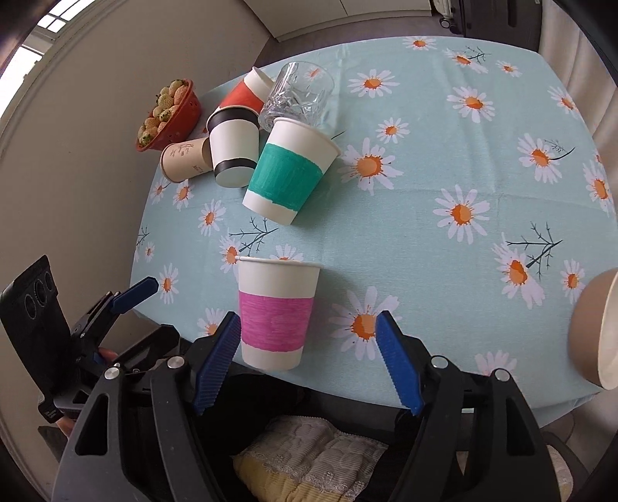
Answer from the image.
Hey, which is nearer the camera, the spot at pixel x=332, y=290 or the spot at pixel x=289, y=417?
the spot at pixel x=332, y=290

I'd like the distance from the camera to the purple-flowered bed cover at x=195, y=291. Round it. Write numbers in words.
can't see any purple-flowered bed cover

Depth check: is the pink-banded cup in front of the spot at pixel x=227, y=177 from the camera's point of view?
yes

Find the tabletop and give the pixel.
x=444, y=247

